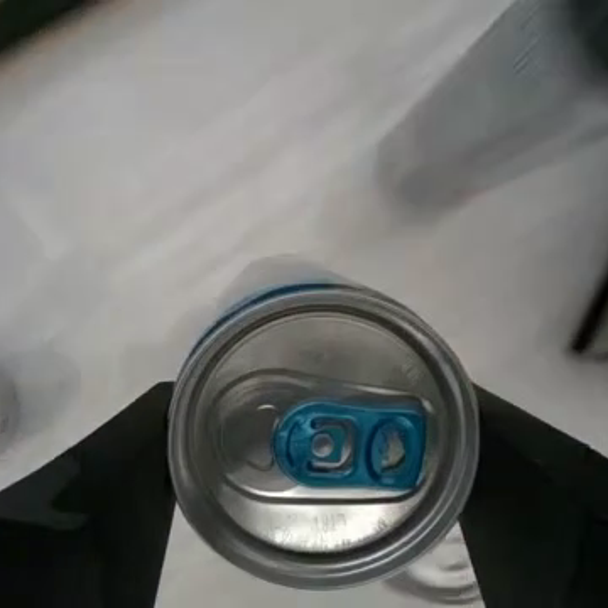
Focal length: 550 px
width (the toppled blue-labelled can)	4.8cm.
the toppled blue-labelled can distance from lens	8.4cm.
